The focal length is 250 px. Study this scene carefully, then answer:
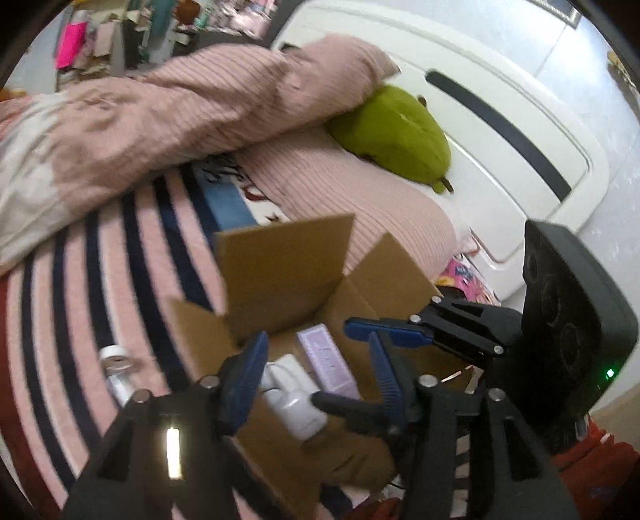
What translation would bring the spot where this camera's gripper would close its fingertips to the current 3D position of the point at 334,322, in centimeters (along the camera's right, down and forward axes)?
(2.0, 2.8, 16.2)

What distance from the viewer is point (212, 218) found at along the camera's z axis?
376 millimetres

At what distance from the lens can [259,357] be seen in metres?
0.11

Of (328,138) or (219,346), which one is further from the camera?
(328,138)

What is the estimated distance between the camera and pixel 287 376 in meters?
0.25

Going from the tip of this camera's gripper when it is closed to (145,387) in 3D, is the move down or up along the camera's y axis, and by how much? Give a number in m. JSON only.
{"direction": "down", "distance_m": 0.092}

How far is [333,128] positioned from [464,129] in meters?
0.37

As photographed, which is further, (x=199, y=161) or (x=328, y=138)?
(x=328, y=138)

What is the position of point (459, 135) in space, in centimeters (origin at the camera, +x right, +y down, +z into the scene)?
(38.6, -37.1, 51.7)

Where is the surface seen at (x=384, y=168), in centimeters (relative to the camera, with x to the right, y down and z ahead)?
(16.3, -25.3, 55.6)

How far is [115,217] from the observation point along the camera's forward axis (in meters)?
0.29

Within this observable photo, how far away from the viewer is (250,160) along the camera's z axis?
45.9cm

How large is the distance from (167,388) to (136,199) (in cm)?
32.2

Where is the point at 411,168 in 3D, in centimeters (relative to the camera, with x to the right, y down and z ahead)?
(21.7, -24.0, 51.0)

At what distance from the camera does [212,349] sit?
135 mm

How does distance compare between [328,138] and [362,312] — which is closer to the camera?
[362,312]

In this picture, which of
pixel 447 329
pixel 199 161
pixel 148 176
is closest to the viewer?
pixel 447 329

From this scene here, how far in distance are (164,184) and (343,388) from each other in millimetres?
452

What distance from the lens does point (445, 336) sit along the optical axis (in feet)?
0.47

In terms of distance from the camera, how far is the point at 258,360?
0.11m

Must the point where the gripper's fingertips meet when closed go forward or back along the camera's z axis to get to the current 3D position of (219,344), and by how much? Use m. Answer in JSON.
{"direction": "forward", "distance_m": 0.019}

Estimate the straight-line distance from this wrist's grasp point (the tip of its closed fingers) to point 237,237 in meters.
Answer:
0.08

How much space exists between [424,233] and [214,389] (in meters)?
0.42

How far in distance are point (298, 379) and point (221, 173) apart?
417mm

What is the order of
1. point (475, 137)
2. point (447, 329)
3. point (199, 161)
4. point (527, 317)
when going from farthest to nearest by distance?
1. point (475, 137)
2. point (199, 161)
3. point (447, 329)
4. point (527, 317)

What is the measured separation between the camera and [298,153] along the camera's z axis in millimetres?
458

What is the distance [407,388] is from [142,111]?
0.45 metres
